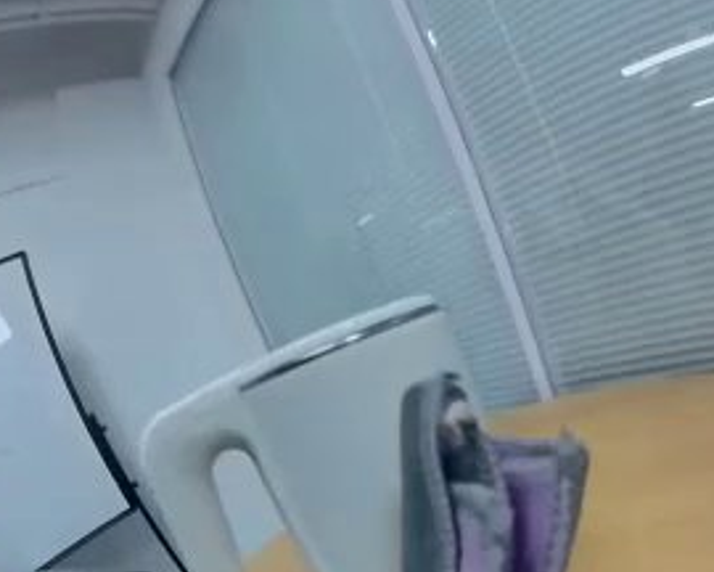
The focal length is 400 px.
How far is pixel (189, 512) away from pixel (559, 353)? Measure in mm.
About 758 millimeters

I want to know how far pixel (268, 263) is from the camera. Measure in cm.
About 149.8 centimeters

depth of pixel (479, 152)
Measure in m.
About 0.821 meters

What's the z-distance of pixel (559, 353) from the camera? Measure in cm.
About 74.9 centimeters

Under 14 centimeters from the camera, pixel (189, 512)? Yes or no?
No

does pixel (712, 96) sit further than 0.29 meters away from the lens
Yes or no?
Yes

